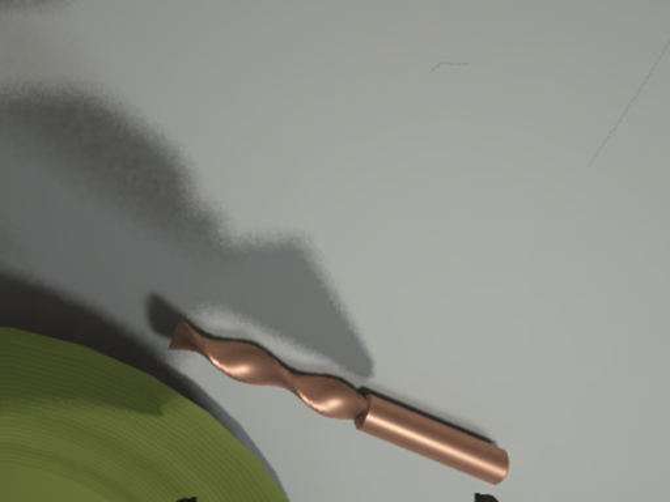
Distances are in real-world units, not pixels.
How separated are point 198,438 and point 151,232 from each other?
0.067 meters

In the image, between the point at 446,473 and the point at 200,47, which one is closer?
the point at 200,47

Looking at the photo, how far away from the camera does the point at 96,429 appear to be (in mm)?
180

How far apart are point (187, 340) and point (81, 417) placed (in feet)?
0.133

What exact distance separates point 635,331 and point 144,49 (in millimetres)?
190

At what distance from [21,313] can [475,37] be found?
172 mm

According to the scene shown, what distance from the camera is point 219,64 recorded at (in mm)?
179

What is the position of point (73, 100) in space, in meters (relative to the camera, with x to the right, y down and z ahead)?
(-0.082, -0.047, 0.178)

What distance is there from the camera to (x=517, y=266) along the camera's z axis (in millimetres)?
194

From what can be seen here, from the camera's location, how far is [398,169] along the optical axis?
188 millimetres

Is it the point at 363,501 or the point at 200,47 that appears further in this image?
the point at 363,501

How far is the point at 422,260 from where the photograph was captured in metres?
0.192

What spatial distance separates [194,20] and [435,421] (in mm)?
152

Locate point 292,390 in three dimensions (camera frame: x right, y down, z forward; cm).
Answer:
(-1.4, 4.5, 18.3)

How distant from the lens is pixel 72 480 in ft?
0.622

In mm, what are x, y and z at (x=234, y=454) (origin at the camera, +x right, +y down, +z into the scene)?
(-31, 63, 176)

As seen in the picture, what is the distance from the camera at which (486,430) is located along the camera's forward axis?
202 mm

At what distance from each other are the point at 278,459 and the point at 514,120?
14.0 cm

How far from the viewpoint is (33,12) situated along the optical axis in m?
0.174

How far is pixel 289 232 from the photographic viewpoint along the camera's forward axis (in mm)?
188
